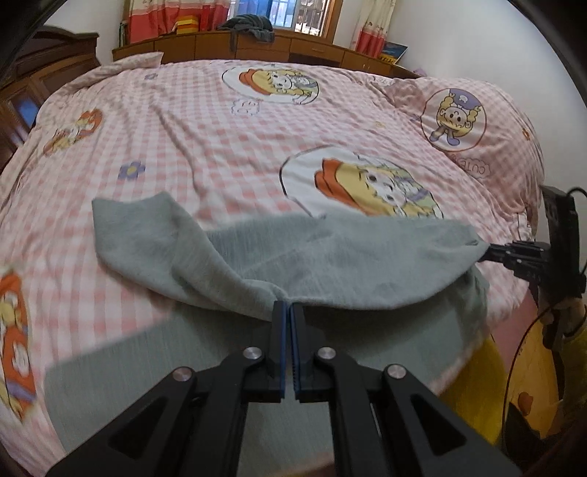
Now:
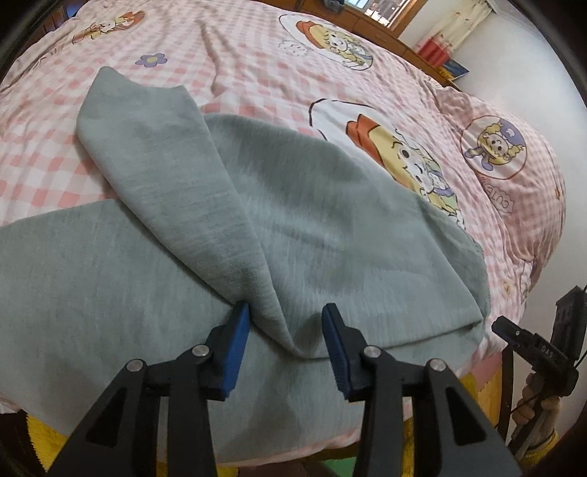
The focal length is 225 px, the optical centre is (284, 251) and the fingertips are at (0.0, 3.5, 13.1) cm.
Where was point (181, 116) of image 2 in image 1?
[178, 222]
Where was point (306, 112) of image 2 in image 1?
[278, 183]
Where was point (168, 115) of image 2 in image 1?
[168, 225]
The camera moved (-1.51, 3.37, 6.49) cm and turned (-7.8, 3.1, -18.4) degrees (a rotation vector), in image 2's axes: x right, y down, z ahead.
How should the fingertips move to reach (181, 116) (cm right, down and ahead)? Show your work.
In image 1: (178, 222)
Lens distortion: too large to triangulate
Depth ≈ 14.9 cm
Right of the camera ≈ -8.6 cm
Down from the camera ≈ -11.3 cm
From the fingertips = (right, down, depth) − fingertips = (-8.6, -11.3, 14.9) − (0.0, 3.5, 13.1) = (-8.6, -14.8, 1.8) cm
Between the fingers? no
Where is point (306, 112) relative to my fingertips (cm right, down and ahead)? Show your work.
In image 1: (278, 183)
Lens distortion: too large to triangulate
Depth ≈ 26.0 cm
Right of the camera ≈ 2.9 cm
Down from the camera ≈ -18.6 cm
From the fingertips = (right, down, depth) − fingertips = (2.9, -18.6, 26.0) − (0.0, 3.5, 13.1) = (2.9, -22.1, 12.9) cm
Between the fingers? no
